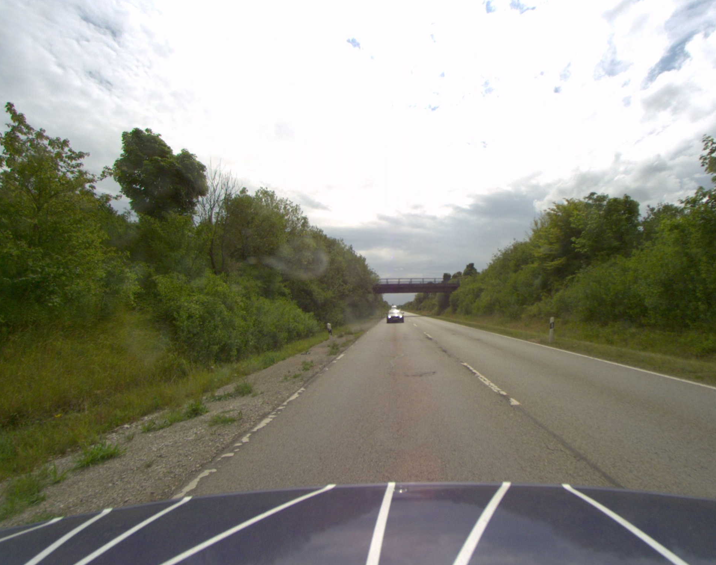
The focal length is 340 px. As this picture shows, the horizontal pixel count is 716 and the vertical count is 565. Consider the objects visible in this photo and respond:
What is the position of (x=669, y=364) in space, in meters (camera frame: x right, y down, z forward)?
(9.44, 2.44, 9.13)

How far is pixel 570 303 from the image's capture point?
19.0 metres

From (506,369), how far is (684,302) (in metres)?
7.96

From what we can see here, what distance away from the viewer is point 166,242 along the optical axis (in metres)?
14.2

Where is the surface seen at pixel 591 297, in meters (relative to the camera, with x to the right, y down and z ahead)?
(11.69, 0.74, 15.82)

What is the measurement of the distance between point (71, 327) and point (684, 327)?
17169mm

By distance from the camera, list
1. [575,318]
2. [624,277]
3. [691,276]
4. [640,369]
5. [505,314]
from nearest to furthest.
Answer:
1. [640,369]
2. [691,276]
3. [624,277]
4. [575,318]
5. [505,314]

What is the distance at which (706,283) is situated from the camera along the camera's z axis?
31.9ft

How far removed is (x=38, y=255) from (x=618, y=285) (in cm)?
2003

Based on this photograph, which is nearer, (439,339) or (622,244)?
(439,339)

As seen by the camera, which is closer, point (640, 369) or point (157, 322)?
point (640, 369)

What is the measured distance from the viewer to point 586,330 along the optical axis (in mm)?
15095

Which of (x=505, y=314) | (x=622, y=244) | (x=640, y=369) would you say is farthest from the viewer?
(x=505, y=314)

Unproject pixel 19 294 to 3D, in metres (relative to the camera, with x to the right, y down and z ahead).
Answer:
(-6.38, 0.29, 7.22)

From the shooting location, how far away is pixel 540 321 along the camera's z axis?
21.8 meters

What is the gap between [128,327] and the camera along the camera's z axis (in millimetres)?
9807

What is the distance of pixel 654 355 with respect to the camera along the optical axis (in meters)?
10.2

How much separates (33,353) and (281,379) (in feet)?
15.4

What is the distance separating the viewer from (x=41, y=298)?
7.94 metres

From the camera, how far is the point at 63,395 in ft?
20.0

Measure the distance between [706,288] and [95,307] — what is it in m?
18.2

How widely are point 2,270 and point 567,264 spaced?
28.5 m

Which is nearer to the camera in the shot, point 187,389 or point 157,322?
point 187,389
